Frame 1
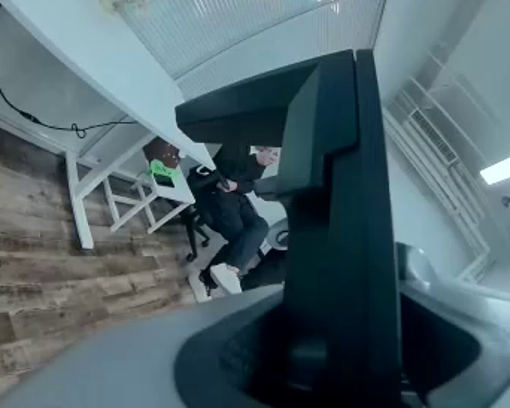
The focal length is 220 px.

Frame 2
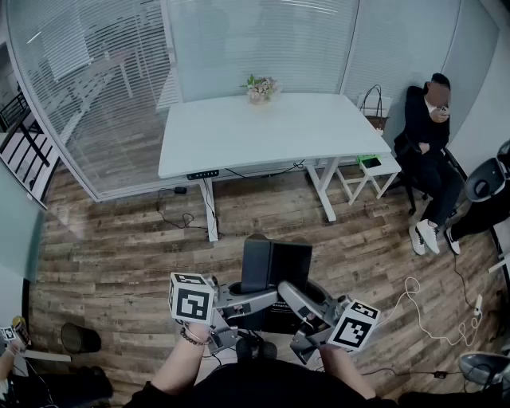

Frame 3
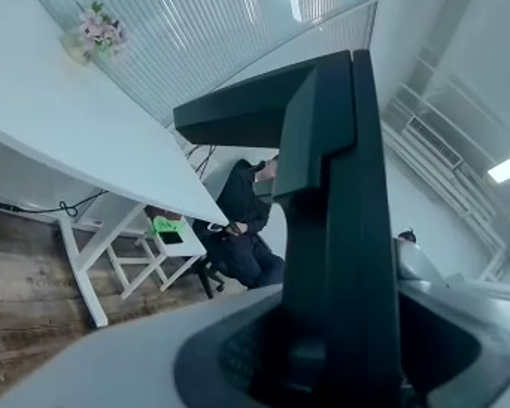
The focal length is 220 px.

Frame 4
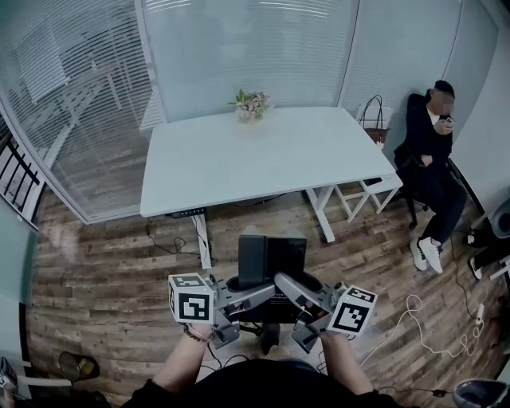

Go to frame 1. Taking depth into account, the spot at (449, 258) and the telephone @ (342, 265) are 3.55 metres apart.
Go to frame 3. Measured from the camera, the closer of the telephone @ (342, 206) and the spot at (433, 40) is the telephone @ (342, 206).
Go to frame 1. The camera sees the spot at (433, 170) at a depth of 2.22 metres.
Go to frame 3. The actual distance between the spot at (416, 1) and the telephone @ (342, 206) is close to 2.24 metres.
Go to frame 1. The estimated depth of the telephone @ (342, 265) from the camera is 0.08 metres.
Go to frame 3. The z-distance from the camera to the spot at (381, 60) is 1.59 metres.
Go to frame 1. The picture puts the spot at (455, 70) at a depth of 1.52 metres.
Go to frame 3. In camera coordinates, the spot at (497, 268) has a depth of 1.80 metres.
